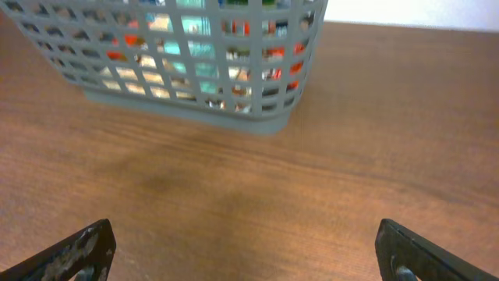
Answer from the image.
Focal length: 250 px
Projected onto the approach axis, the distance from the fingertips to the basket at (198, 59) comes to eighteen centimetres.
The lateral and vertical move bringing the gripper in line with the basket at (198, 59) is five centimetres to the left and four centimetres up.
